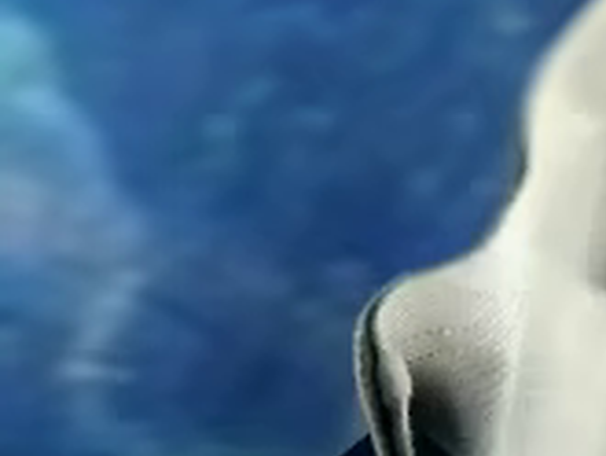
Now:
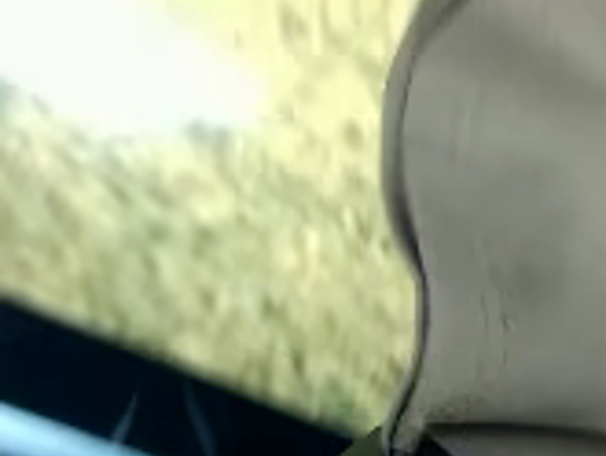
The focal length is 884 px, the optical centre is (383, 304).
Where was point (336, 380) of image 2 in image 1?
out of view
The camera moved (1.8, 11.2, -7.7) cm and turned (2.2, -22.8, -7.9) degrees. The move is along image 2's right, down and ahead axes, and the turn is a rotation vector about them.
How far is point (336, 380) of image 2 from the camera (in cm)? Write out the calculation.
Match in image 1: out of view, so can't triangulate
Estimated depth ≈ 28.4 cm
